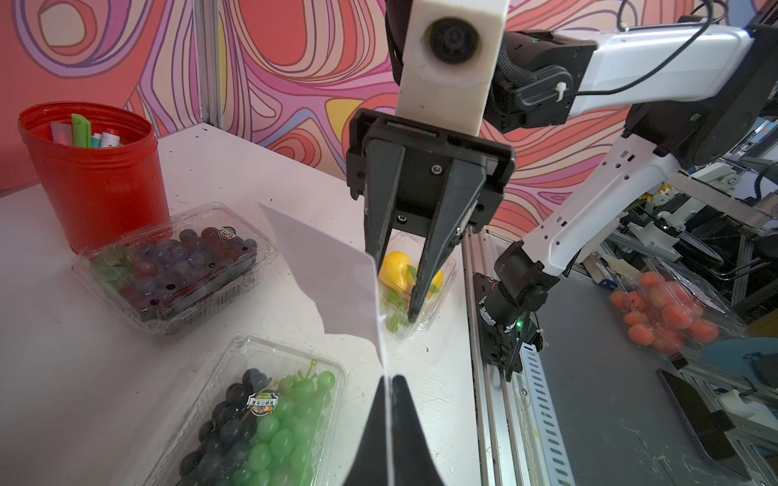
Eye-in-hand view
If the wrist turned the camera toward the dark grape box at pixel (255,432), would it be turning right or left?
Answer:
Left.
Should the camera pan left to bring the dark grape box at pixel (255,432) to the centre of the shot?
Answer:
Yes.
